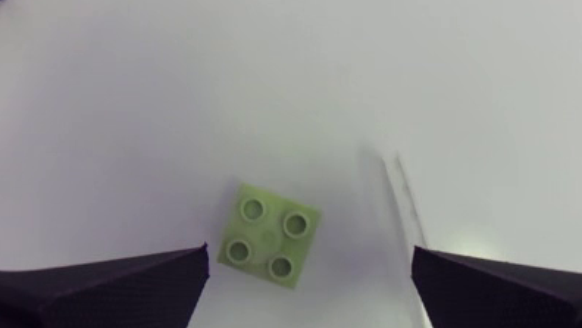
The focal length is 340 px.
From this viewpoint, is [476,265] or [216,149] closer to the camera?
[476,265]

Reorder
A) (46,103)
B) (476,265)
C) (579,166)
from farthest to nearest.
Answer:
(46,103) → (579,166) → (476,265)

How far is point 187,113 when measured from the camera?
148 mm

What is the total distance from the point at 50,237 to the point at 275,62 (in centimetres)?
15.1

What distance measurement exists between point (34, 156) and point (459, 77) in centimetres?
23.2

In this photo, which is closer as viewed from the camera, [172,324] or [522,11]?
[172,324]

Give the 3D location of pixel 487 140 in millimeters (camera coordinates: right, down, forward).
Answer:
(90, -11, 135)

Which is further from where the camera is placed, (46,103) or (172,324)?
(46,103)

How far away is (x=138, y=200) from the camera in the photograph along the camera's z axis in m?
0.14

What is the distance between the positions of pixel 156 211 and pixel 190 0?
10.9 cm

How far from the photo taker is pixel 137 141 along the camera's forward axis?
148mm

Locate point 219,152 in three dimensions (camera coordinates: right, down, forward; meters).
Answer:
(-0.031, -0.005, 0.144)

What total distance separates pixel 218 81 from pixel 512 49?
5.95 inches

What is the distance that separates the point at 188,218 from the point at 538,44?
0.666 ft

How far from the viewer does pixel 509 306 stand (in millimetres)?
55

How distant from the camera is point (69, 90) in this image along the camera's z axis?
15.6 cm

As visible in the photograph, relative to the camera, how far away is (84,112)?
0.15 meters

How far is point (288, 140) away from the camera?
0.14 meters

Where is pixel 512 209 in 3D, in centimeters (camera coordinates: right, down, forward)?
(10.2, 2.1, 13.0)

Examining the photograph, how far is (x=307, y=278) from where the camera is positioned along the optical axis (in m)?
0.13

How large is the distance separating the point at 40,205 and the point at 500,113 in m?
0.25

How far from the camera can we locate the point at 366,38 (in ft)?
0.48

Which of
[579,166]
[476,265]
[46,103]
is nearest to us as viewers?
[476,265]
